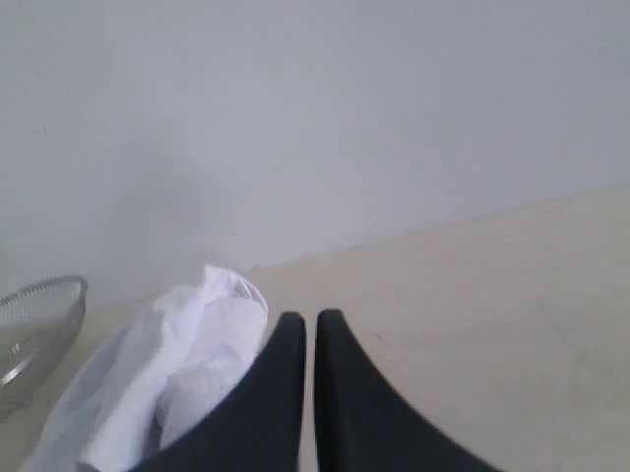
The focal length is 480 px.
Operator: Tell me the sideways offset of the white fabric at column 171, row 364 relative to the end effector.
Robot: Left 12.2cm
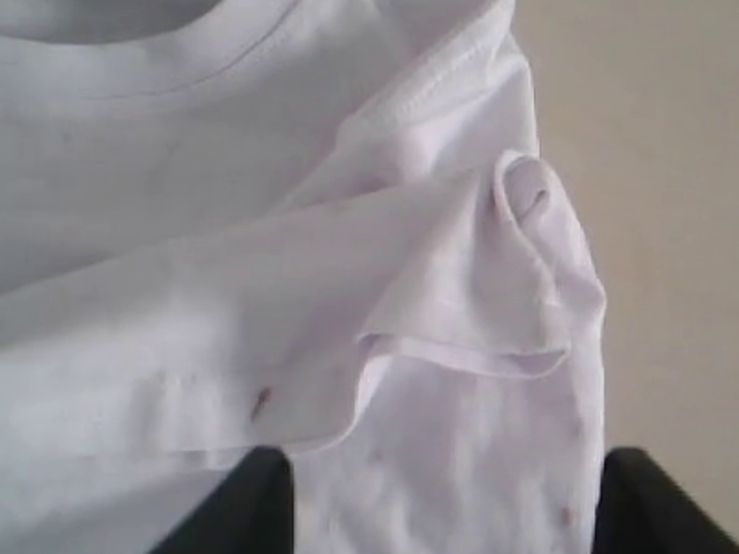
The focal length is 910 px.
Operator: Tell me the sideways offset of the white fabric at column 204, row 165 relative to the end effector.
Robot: Left 6.7cm
